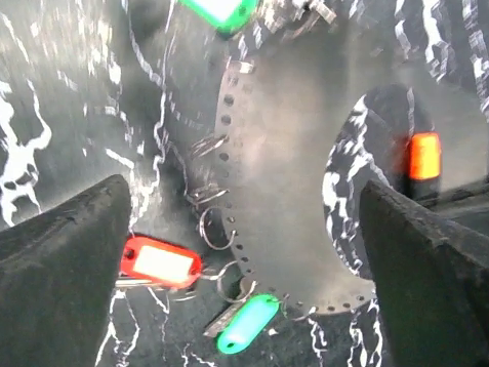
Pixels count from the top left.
Is the gripper to the left of the red key at (160, 260) in the image? Reply YES or NO.
=> NO
Determine whether the teal-green key at (246, 322) is within 2.5 inches of the end-effector fingertips. Reply YES or NO.
=> NO
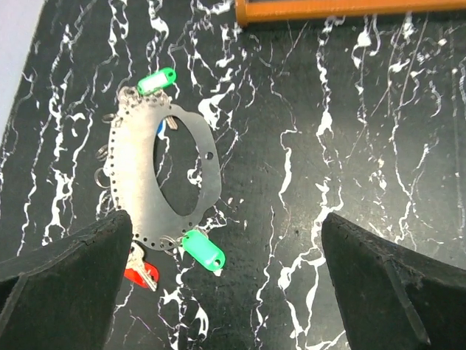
Is the gripper to the left of the red-headed key at (139, 275) in the image? Reply YES or NO.
=> NO
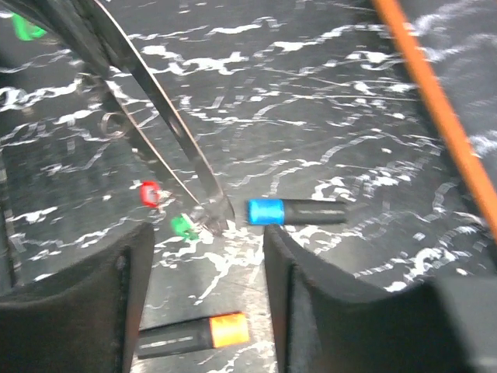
Is the gripper to the left of the blue-capped black marker in the image? Reply YES or NO.
=> YES
